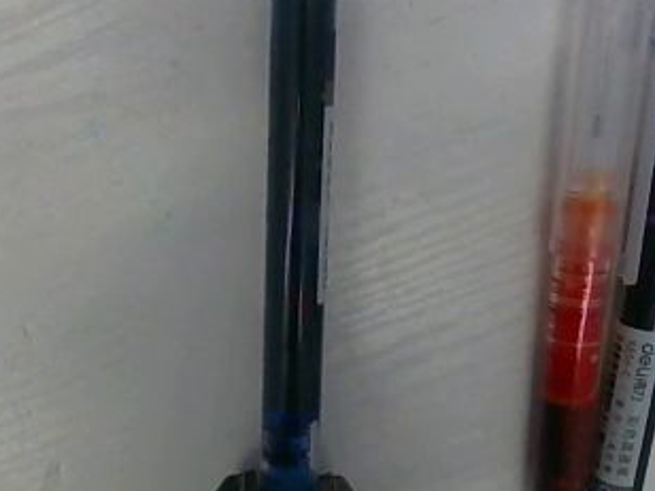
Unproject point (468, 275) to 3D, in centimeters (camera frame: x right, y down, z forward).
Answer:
(2.4, 0.5, 14.5)

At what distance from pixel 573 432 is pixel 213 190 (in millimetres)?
75

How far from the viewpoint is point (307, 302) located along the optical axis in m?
0.130

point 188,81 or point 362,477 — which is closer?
point 188,81

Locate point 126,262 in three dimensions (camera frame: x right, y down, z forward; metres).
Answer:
(-0.033, 0.003, 0.136)

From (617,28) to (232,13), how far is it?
6.1 centimetres

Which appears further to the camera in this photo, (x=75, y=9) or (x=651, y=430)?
(x=651, y=430)

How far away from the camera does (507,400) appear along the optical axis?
0.152 metres

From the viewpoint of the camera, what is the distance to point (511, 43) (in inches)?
5.42

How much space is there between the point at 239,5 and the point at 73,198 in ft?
0.128

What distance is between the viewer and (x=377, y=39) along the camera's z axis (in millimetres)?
134

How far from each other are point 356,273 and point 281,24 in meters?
0.042

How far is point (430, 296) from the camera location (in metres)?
0.145

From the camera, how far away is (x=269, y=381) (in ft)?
0.438

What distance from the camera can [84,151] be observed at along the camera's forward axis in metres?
0.131

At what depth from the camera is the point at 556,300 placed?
145 millimetres

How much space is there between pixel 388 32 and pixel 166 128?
0.037 meters

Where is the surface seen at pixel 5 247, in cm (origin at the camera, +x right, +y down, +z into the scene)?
(-5.1, 0.0, 13.2)

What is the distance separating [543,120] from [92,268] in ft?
0.254

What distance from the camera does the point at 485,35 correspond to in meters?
0.137
